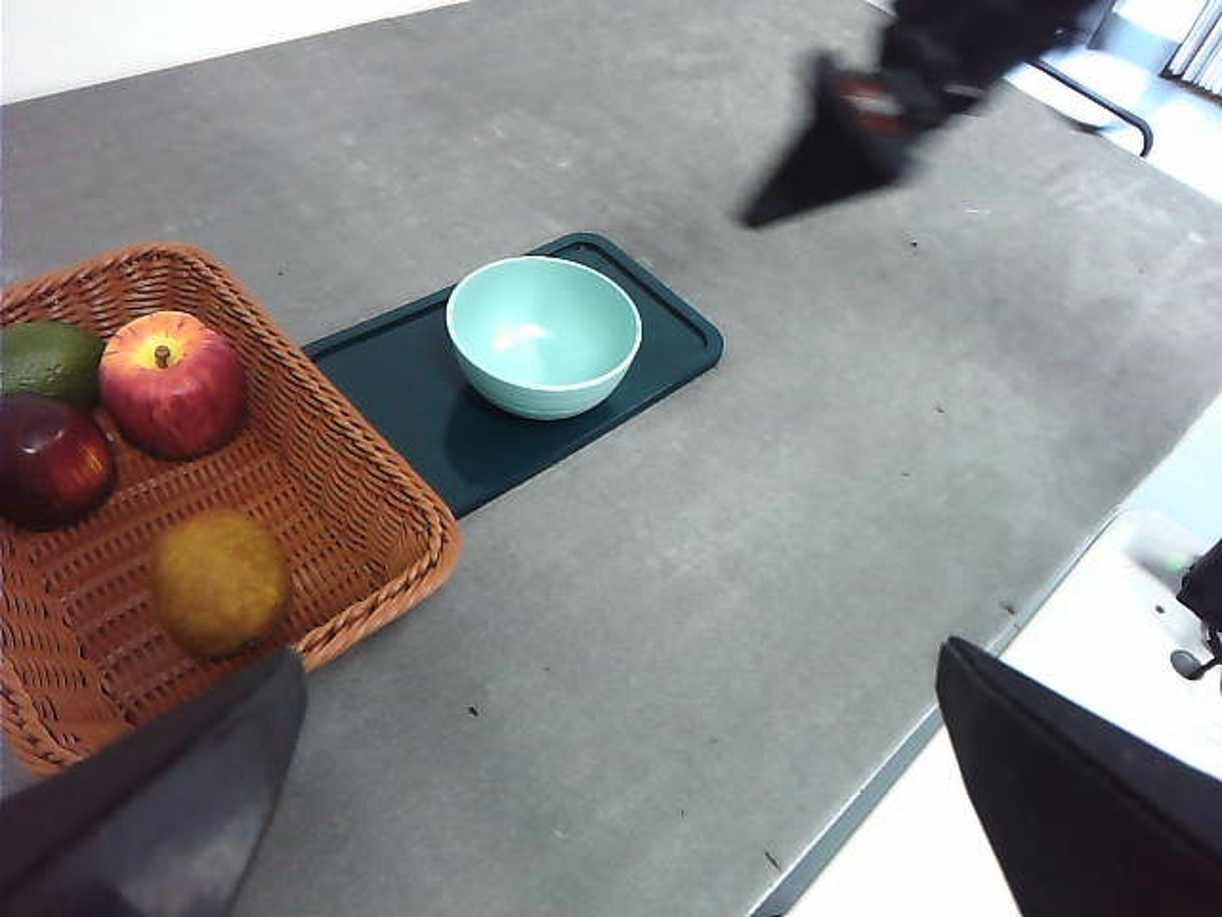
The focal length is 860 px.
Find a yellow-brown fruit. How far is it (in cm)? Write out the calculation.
Location: (222, 579)
Edge pixels: (197, 514), (242, 648)
Size in pixels = √((242 − 197)² + (648 − 514)²) = 141 px
Real size ≈ 6.7 cm
Depth = focal length × real size ÷ size in pixels = 860 × 6.7 ÷ 141 = 40.9 cm
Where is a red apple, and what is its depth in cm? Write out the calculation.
Location: (174, 379)
Edge pixels: (173, 312), (173, 459)
Size in pixels = 459 − 312 = 147 px
Real size ≈ 7.8 cm
Depth = focal length × real size ÷ size in pixels = 860 × 7.8 ÷ 147 = 45.6 cm
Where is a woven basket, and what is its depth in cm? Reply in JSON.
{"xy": [365, 518], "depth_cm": 45.4}
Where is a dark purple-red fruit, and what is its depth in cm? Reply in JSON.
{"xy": [52, 461], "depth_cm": 41.6}
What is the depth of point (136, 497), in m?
0.466
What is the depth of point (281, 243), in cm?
62.8
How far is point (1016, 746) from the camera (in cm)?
10.0
